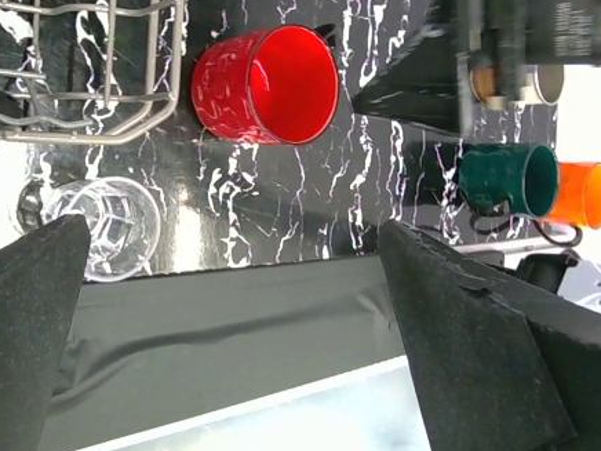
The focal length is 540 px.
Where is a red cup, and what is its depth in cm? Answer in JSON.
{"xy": [268, 83], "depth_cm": 46.5}
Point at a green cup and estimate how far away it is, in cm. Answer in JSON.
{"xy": [516, 174], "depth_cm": 60.5}
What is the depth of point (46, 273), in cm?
11.6
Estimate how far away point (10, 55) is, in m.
0.353
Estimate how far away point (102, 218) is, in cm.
39.6
